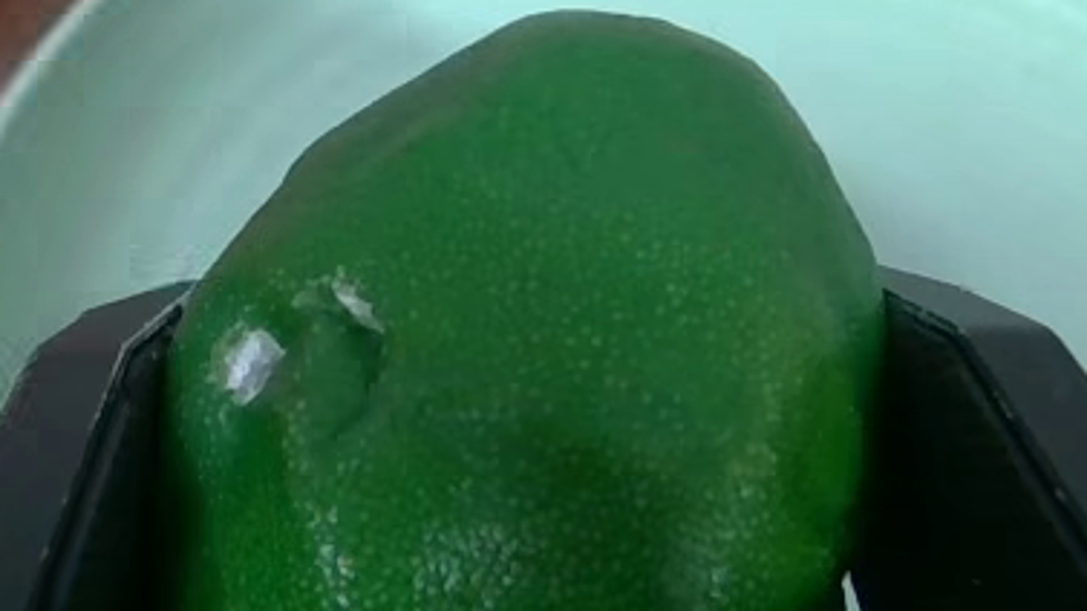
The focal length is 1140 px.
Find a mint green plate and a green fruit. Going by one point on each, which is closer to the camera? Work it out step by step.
Mint green plate: pixel (1045, 30), depth: about 16.5 cm
Green fruit: pixel (526, 373), depth: about 6.9 cm
Compare the depths: 6.9 < 16.5
Answer: green fruit
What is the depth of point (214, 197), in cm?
14.2
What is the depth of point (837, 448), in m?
0.07
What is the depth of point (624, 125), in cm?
8.1
